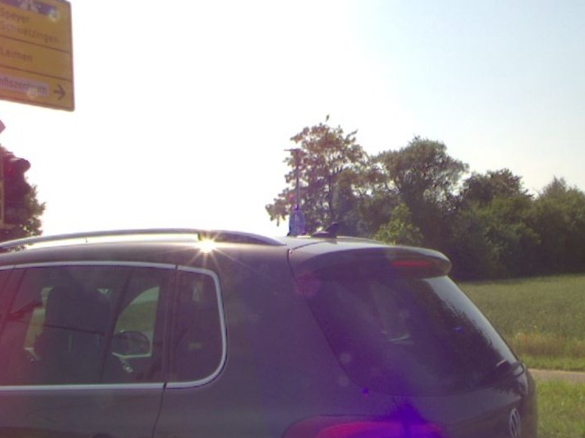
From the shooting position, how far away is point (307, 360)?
2378 mm

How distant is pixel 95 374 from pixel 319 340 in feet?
2.75

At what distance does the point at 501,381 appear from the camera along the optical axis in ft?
9.01

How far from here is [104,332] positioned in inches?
107

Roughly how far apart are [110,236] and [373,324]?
1108 mm

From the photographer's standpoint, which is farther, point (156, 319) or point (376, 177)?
point (376, 177)

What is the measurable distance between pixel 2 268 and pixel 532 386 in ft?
6.77

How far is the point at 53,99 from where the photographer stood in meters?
15.5

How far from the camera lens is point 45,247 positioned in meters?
3.41

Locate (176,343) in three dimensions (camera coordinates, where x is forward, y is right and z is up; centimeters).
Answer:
(262, -37, -39)

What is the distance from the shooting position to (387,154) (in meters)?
52.8

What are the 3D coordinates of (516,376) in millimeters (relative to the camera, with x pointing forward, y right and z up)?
(2838, 790, -536)

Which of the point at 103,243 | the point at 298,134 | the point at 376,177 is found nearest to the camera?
the point at 103,243

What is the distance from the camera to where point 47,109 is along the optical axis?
49.8 feet

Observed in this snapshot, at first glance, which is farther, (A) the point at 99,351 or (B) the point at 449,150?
(B) the point at 449,150

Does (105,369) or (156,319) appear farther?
(105,369)

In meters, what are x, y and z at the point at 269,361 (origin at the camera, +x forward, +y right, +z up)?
(2.43, -0.07, -0.41)

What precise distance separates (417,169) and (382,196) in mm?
2734

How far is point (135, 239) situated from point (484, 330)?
1359mm

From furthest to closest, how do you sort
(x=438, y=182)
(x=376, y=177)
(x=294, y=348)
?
(x=376, y=177) > (x=438, y=182) > (x=294, y=348)

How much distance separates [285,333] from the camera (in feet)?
8.05

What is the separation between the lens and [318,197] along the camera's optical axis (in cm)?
6753

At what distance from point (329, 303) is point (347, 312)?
8cm
